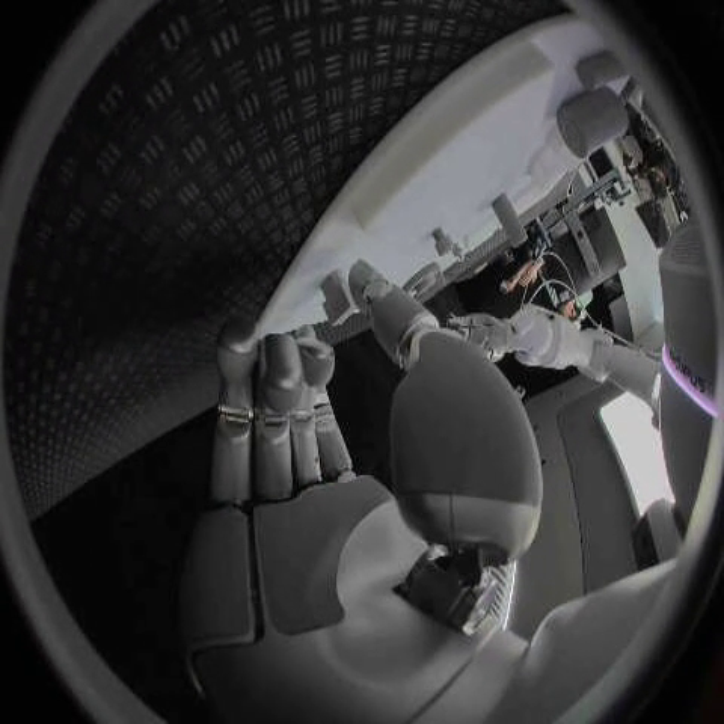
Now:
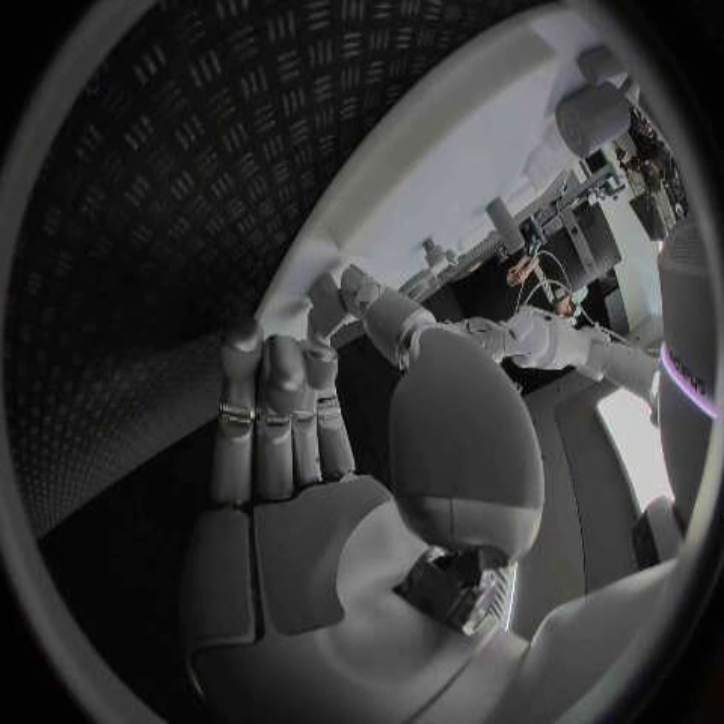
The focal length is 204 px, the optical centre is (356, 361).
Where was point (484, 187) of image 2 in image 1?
[490, 183]
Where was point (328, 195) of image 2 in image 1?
[350, 180]
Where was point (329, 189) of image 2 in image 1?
[351, 175]
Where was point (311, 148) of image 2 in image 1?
[339, 136]
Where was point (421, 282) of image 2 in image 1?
[428, 276]
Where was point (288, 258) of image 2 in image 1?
[310, 238]
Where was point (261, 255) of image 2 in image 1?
[285, 233]
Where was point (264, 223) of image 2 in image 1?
[292, 202]
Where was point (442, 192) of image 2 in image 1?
[453, 184]
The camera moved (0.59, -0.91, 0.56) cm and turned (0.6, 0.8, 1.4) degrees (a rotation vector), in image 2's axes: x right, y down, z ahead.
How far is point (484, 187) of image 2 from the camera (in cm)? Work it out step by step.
In image 1: (490, 183)
Lens distortion: too large to triangulate
Estimated depth ≈ 9.1 cm
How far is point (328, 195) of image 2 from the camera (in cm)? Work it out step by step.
In image 1: (350, 180)
Lens distortion: too large to triangulate
Estimated depth ≈ 6.8 cm
